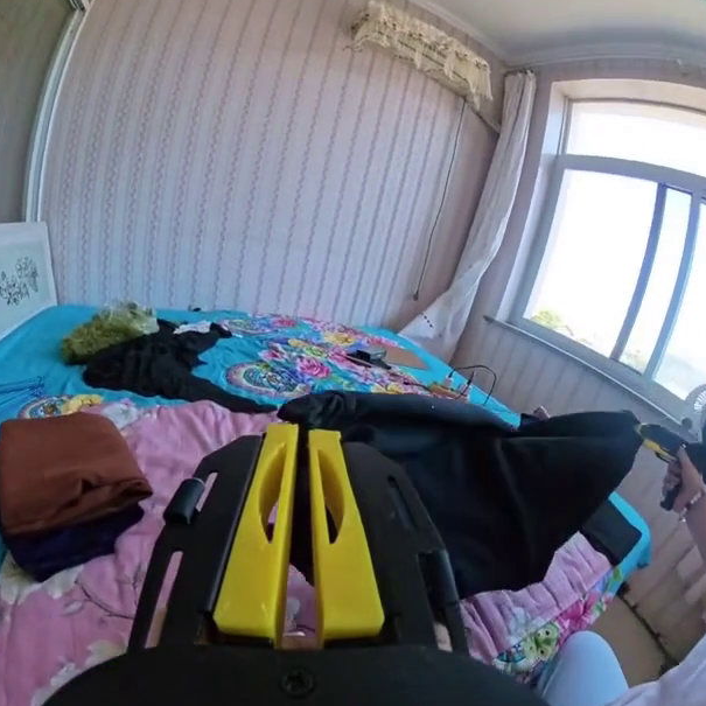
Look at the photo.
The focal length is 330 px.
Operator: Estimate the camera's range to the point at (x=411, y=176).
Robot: 2.31 meters
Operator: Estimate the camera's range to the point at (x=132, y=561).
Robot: 0.38 meters
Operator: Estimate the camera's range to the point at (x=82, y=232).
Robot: 1.51 meters
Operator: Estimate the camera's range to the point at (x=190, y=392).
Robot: 0.97 meters
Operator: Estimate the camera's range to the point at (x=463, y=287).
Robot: 2.52 meters
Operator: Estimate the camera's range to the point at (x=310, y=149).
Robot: 1.96 meters
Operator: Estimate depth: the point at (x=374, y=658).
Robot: 0.04 meters
